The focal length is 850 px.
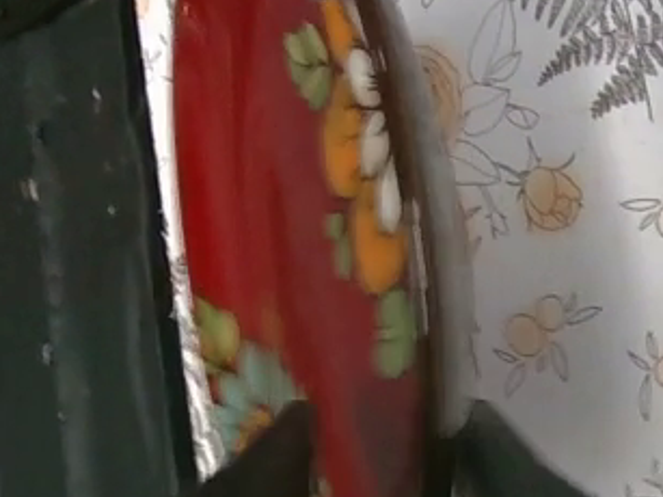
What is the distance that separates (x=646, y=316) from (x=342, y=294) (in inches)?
4.10

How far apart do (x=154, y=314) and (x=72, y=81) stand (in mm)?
114

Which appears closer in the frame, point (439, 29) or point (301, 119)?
point (301, 119)

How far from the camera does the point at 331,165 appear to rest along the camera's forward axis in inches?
5.87

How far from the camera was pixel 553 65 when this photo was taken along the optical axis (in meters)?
0.237

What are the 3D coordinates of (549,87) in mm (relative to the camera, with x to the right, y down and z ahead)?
(61, -45, 237)

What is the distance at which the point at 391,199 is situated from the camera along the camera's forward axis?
0.421ft

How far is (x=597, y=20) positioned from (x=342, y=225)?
4.83 inches

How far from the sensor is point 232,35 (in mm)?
175

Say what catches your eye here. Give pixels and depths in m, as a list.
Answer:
- plate (277, 152): 0.172 m

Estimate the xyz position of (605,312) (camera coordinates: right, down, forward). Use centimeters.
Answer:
(7.4, 1.7, 22.3)

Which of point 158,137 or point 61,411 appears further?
point 61,411

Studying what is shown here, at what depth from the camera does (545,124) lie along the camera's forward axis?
237 millimetres

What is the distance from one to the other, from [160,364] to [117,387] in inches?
1.13

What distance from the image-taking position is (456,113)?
0.839 ft

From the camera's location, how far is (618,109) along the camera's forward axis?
8.83 inches

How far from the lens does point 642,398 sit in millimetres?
215

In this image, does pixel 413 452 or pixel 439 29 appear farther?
pixel 439 29
